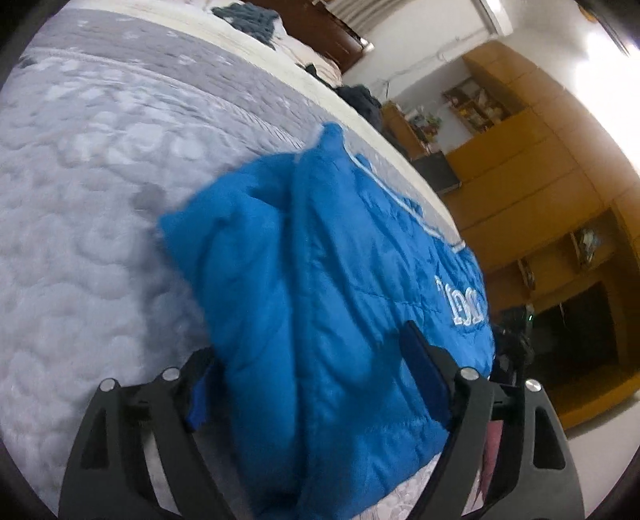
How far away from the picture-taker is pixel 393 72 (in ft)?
6.867

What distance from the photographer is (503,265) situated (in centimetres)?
138.2

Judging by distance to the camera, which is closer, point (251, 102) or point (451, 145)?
point (251, 102)

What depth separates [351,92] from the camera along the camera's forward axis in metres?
0.594

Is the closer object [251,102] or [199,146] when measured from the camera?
[199,146]

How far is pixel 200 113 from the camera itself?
15.1 centimetres

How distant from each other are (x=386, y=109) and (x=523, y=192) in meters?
1.858

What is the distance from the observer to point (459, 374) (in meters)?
0.071

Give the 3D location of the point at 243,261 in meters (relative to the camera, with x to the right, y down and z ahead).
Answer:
(-0.030, -0.001, 0.094)

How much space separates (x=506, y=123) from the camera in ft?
4.495

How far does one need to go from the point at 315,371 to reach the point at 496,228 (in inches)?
74.33

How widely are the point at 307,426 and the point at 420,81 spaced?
3.339 m

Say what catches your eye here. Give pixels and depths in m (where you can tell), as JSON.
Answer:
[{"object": "blue padded jacket", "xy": [320, 288], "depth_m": 0.099}, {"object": "grey-white quilted cover", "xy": [88, 208]}]

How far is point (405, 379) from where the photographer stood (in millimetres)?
109

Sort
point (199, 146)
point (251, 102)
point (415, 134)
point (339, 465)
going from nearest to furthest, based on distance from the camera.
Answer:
point (339, 465), point (199, 146), point (251, 102), point (415, 134)

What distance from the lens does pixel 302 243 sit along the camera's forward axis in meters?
0.103

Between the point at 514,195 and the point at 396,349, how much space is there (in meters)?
1.939

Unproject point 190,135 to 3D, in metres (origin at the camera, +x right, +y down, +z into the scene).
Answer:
(-0.092, -0.091, 0.138)
